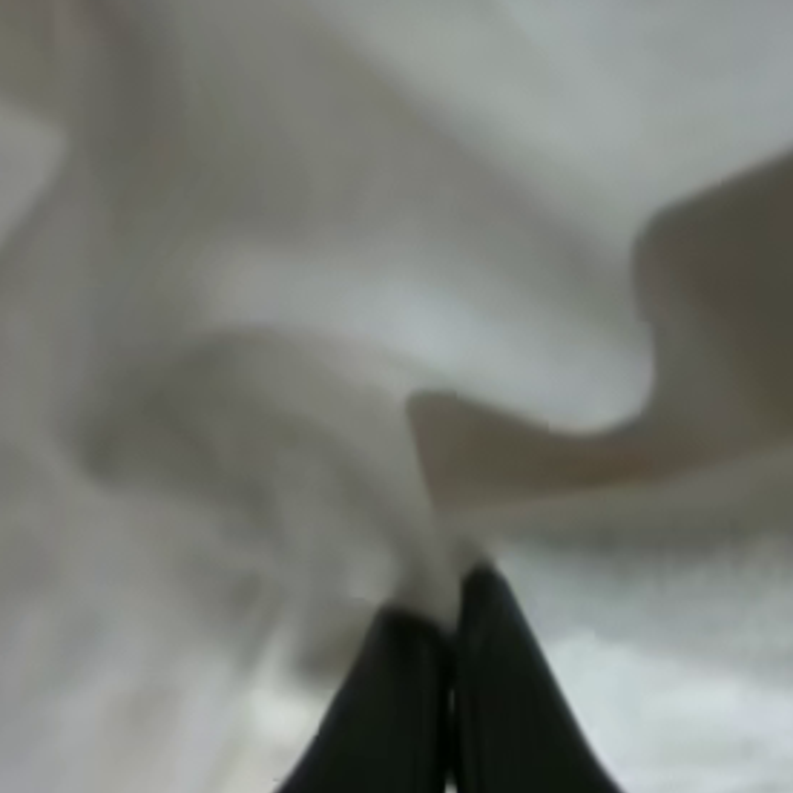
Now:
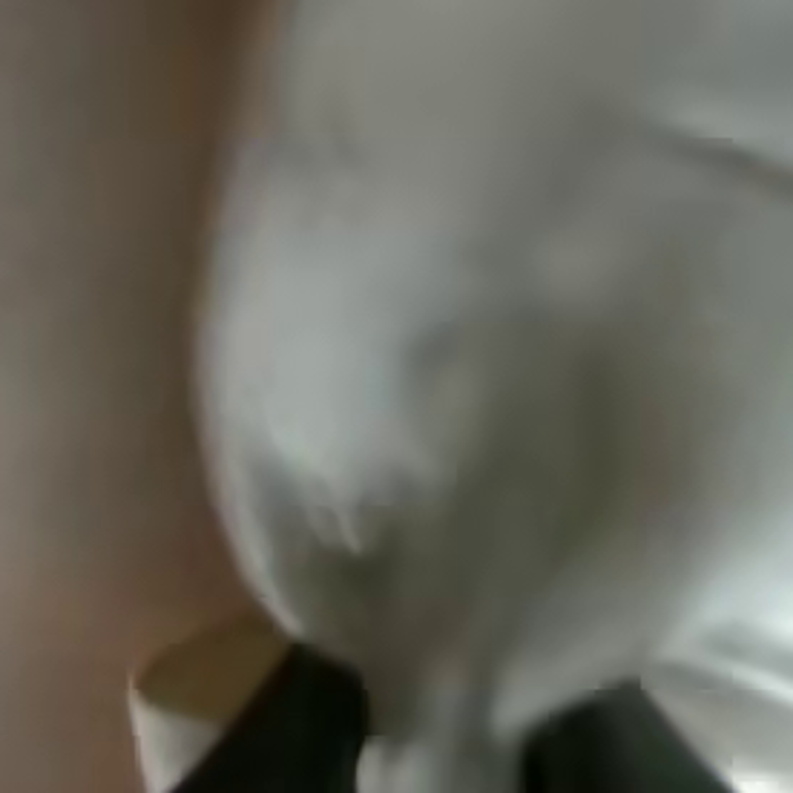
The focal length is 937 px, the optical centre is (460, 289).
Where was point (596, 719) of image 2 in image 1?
on the gripper
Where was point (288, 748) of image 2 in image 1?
on the gripper
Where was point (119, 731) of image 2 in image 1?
out of view
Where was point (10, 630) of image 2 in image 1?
out of view
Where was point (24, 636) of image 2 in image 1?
out of view
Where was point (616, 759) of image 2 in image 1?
on the gripper
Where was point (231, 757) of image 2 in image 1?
on the gripper
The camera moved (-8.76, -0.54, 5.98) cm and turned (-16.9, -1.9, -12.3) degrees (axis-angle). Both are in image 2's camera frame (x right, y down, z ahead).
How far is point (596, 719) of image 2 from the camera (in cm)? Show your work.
Match in image 1: it moves with the camera, so can't triangulate
Depth by eye ~ 6.5 cm
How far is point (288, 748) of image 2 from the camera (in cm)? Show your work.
Match in image 1: it moves with the camera, so can't triangulate
Depth by eye ~ 6.1 cm
